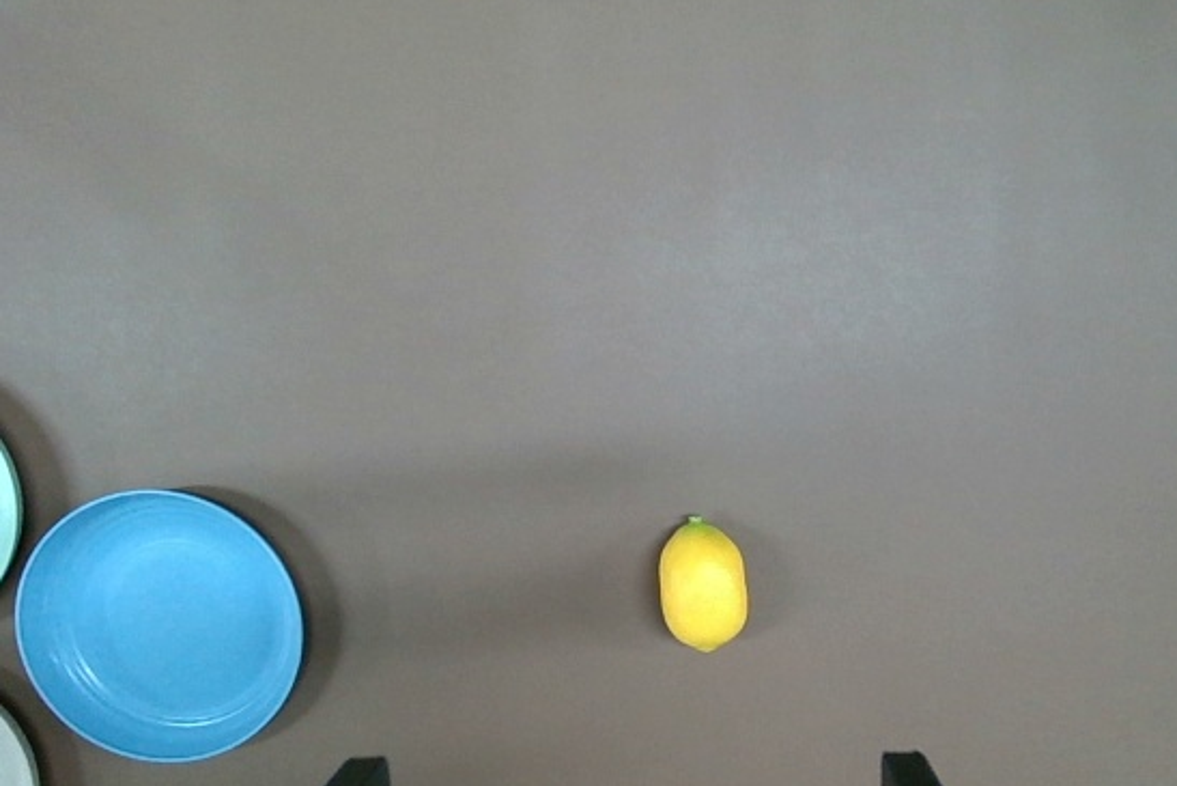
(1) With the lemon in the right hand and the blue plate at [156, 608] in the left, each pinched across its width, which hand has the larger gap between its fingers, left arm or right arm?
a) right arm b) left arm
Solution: b
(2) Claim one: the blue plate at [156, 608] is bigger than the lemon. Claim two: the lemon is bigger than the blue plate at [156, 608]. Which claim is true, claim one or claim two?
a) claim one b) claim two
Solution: a
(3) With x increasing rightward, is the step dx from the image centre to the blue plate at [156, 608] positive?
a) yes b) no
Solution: b
